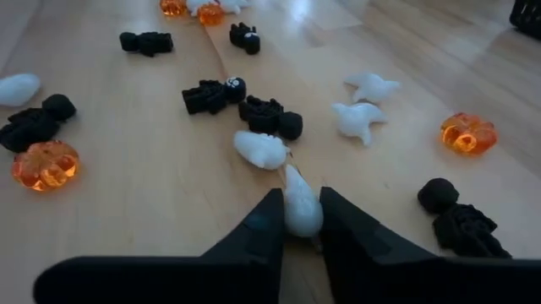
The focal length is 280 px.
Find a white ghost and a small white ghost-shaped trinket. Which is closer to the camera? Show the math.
White ghost: at (359, 114), depth: about 12.7 cm
Small white ghost-shaped trinket: at (303, 205), depth: about 9.0 cm
Depths: 9.0 < 12.7
Closer: small white ghost-shaped trinket
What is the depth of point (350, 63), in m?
0.17
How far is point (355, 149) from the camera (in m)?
0.12
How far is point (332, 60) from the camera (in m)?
0.17
